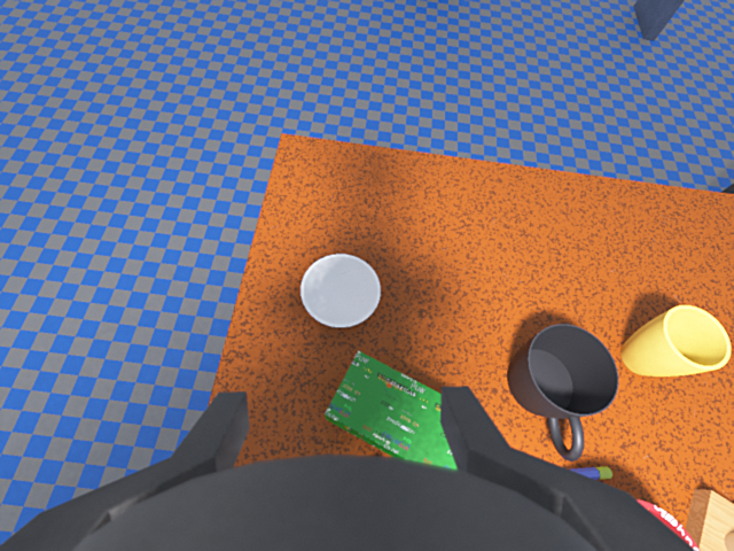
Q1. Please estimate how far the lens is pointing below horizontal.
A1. Around 64 degrees

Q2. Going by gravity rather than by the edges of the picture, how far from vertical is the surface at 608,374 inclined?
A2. Around 1 degree

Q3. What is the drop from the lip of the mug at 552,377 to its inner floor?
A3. Around 6.6cm

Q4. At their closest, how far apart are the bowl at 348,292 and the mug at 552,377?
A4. Around 15.2cm

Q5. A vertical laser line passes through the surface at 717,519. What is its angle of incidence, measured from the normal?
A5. Around 0 degrees

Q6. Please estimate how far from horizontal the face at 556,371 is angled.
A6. Around 0 degrees

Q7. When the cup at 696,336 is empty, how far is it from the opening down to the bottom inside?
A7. Around 7.7cm

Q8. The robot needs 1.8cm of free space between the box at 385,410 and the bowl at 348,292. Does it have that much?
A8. Yes

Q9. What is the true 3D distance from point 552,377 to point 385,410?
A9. Around 19.9cm

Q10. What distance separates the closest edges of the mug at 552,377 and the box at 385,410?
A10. Around 5.3cm

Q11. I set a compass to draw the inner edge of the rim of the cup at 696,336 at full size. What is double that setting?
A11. Around 5.7cm

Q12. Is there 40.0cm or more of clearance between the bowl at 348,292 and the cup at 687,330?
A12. No

